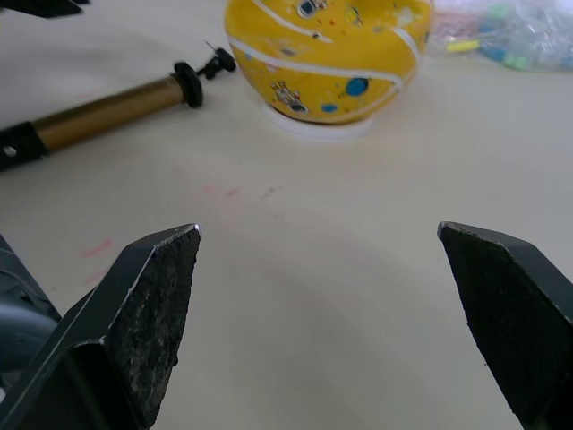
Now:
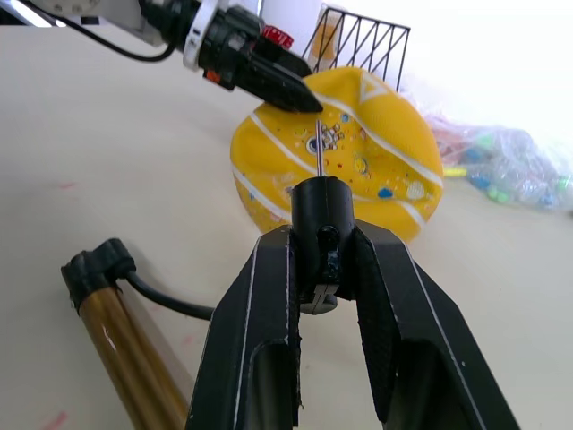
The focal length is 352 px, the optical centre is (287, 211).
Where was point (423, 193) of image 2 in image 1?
[411, 16]
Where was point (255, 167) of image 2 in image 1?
[250, 34]
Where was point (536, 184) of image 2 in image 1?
[556, 40]
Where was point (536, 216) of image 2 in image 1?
[559, 76]
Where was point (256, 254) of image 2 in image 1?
on the gripper
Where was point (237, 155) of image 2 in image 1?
[231, 26]
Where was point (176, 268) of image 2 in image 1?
[192, 142]
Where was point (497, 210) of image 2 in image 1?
[514, 76]
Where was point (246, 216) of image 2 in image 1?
[253, 100]
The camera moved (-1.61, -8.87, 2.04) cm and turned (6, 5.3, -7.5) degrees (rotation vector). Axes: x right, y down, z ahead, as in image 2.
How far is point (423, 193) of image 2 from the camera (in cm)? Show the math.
In image 1: (411, 16)
Lens distortion: small
Without the rotation = (411, 16) rotated by (-6, -5.3, 7.5) degrees = (391, 81)
Parallax in y = 81 - 193 = -112 px
Pixels from centre = 81 - 211 = -130 px
Depth = (focal length * move down - pixels from centre * move ahead) / parallax = (352 * (-8.87) - (-130) * 2.04) / (-112) = (-3122.24 - (-265.2)) / (-112) = -2857.04 / (-112) = 25.5 cm
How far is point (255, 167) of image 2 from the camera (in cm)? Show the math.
In image 1: (250, 34)
Lens distortion: small
Without the rotation = (250, 34) rotated by (-6, -5.3, 7.5) degrees = (240, 71)
Parallax in y = 71 - 167 = -96 px
Pixels from centre = 71 - 211 = -140 px
Depth = (focal length * move down - pixels from centre * move ahead) / parallax = (352 * (-8.87) - (-140) * 2.04) / (-96) = (-3122.24 - (-285.6)) / (-96) = -2836.64 / (-96) = 29.5 cm
